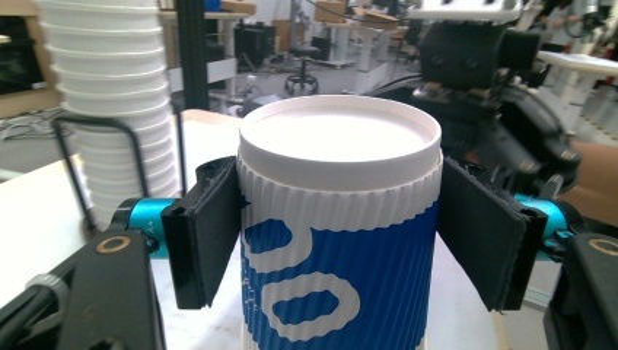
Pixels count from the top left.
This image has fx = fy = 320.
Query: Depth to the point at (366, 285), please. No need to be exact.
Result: 7 centimeters
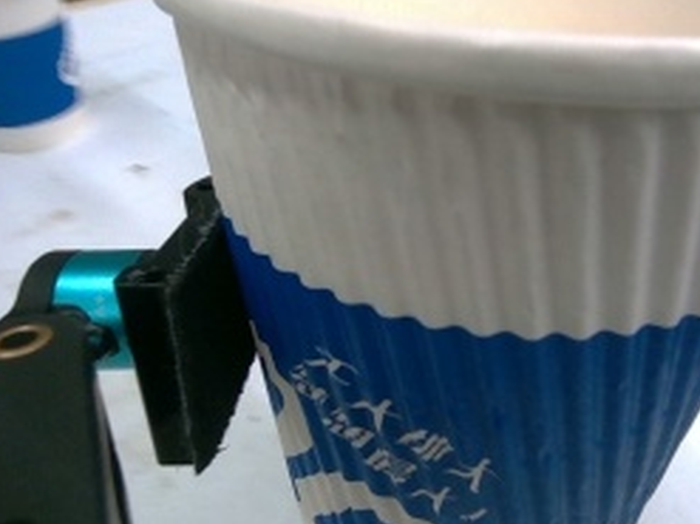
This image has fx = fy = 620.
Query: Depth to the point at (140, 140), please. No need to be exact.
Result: 39 centimeters
